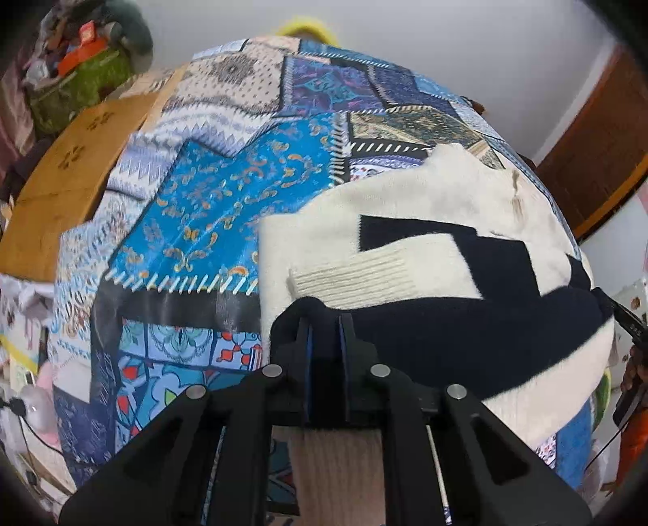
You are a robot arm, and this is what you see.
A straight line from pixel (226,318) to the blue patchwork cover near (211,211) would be 9.6 centimetres long.
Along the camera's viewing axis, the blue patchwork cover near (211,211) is 20.0 centimetres out.
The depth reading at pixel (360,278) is 15.3 centimetres.
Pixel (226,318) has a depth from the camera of 16.6 centimetres.
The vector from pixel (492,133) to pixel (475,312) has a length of 54.1 centimetres.
